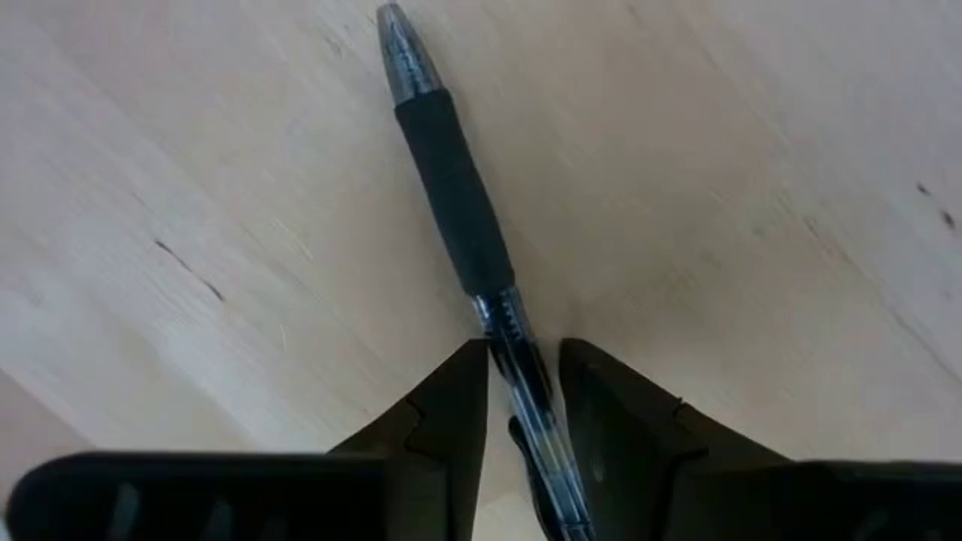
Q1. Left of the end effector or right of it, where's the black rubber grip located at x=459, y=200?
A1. The lateral correction needed for the black rubber grip located at x=459, y=200 is to the left.

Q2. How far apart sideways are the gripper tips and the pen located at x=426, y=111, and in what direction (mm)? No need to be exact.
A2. Compared with the fingertips, the pen located at x=426, y=111 sits off to the side by 21 millimeters to the left.

